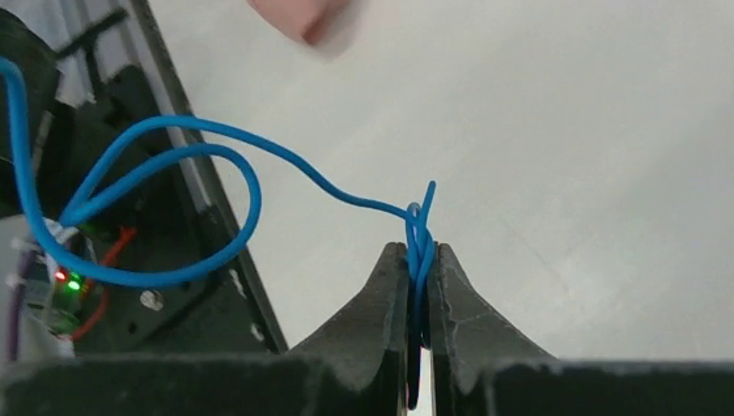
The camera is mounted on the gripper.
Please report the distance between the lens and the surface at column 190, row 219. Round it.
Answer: It's roughly 13in from the lens.
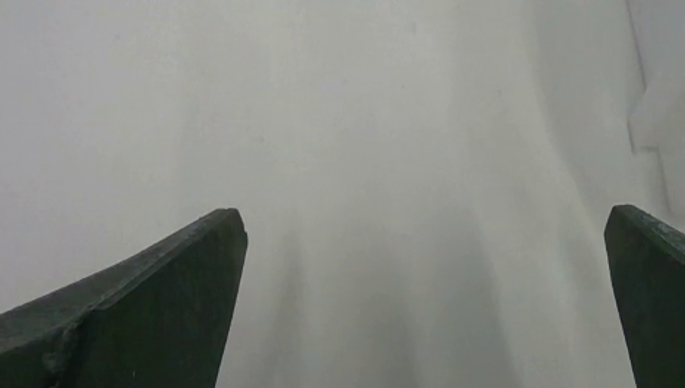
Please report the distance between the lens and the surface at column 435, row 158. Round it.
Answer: It's roughly 9in from the lens.
